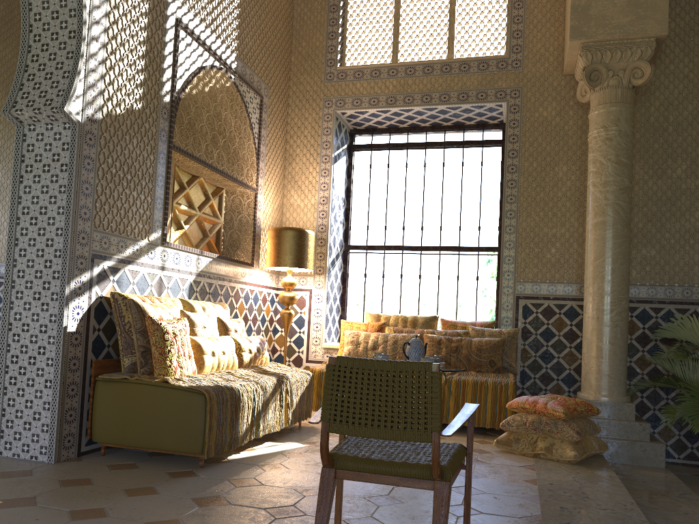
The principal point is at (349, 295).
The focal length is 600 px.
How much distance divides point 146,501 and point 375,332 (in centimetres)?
522

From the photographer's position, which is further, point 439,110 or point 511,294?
point 439,110

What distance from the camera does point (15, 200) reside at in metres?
5.66

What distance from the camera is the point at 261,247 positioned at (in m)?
9.58

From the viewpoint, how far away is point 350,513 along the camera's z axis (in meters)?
4.42

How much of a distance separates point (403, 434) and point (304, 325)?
279 inches

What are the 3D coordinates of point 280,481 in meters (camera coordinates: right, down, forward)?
(-0.60, 1.60, 5.21)

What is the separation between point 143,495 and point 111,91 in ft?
12.8

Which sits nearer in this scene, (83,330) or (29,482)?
(29,482)

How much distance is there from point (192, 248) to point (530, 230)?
5033mm

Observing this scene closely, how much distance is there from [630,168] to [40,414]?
25.1 ft

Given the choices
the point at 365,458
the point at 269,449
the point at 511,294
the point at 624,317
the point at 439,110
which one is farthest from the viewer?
the point at 439,110

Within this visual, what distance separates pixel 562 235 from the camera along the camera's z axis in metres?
9.11

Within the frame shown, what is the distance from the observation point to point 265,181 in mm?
9659

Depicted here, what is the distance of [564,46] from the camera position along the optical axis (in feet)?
30.4

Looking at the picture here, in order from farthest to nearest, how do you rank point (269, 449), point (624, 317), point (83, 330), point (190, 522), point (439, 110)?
point (439, 110)
point (624, 317)
point (269, 449)
point (83, 330)
point (190, 522)

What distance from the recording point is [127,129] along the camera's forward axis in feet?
20.6

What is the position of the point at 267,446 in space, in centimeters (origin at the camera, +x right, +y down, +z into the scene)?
(-90, 165, 662)

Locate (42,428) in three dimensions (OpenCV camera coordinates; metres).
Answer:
(-2.77, 1.19, 5.45)

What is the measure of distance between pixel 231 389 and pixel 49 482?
173 cm

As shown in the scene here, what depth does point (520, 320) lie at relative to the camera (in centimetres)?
920

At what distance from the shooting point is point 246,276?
9099 mm

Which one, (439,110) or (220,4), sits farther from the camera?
(439,110)
